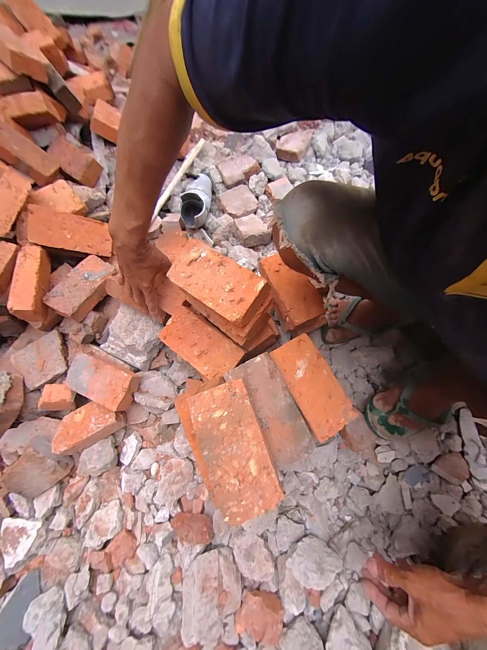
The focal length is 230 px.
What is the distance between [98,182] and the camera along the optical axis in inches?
25.28

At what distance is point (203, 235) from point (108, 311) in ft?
1.115

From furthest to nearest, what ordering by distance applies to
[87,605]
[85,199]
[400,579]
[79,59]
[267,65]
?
[79,59] > [85,199] > [87,605] > [400,579] > [267,65]

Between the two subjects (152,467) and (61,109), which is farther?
(61,109)

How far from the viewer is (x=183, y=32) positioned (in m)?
0.181

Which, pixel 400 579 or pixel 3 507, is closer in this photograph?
pixel 400 579

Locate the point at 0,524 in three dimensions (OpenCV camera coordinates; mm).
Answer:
(-495, 406, 463)

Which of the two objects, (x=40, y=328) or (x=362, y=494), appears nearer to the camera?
(x=362, y=494)

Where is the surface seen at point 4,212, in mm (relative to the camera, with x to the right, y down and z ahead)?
(-483, -226, 458)

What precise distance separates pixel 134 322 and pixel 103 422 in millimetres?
222

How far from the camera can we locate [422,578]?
279mm

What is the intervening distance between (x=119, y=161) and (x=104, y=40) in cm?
149.9

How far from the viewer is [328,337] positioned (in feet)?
1.834

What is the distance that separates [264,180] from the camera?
712 millimetres

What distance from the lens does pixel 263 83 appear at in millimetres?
176

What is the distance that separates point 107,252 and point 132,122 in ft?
1.269

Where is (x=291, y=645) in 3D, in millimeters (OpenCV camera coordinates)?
(78, 524, 372)

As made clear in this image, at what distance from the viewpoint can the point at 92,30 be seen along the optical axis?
3.449 ft

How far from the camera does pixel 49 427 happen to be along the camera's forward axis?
1.662 feet

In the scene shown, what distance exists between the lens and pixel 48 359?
523mm

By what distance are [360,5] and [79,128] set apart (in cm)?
92.3

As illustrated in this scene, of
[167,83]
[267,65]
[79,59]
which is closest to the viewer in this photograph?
[267,65]

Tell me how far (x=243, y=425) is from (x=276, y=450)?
7.1 centimetres
